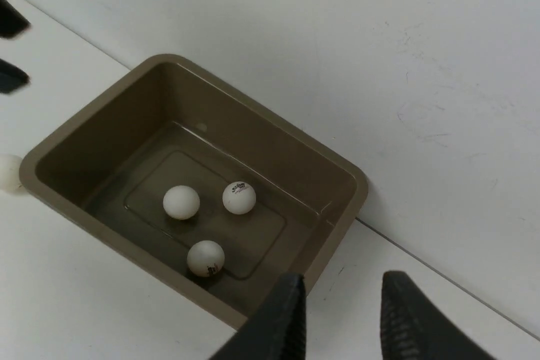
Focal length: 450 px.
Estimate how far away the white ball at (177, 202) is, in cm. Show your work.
Actual size ≈ 3.9 cm
Edge pixels: (163, 202), (199, 202)
Apparent size = 199 - 163 = 36 px
Distance from the camera = focal length × actual size / apparent size = 450 × 3.9 / 36 = 48.8 cm
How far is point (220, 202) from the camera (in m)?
0.556
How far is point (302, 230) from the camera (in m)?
0.564
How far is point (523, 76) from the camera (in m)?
0.349
